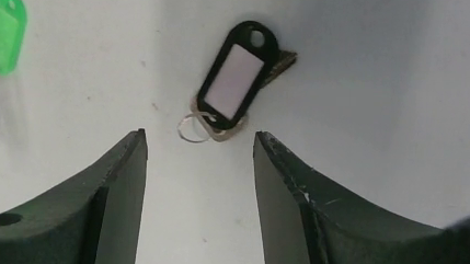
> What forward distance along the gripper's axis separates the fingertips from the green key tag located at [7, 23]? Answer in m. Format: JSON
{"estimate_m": 0.087}
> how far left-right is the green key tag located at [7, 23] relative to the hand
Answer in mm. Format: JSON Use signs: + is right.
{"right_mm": -102}
